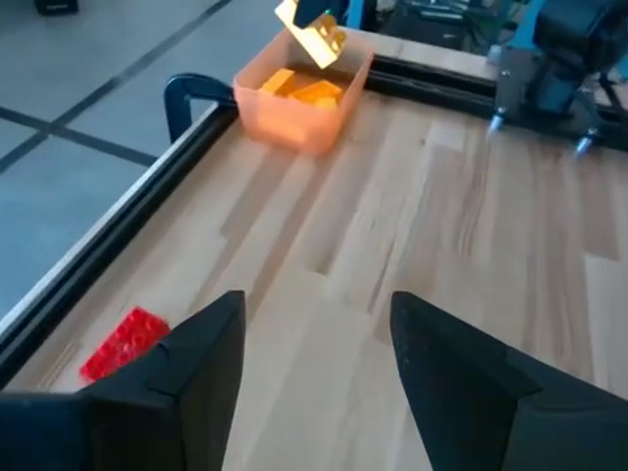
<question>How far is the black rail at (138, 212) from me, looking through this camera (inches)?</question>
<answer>15.4</answer>
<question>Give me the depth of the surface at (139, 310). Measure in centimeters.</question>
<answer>31.3</answer>
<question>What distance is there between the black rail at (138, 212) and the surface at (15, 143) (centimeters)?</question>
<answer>184.0</answer>
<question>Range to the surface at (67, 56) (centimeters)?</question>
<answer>232.1</answer>
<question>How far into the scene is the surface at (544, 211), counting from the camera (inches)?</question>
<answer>18.0</answer>
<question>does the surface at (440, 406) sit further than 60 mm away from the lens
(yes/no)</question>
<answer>Yes</answer>
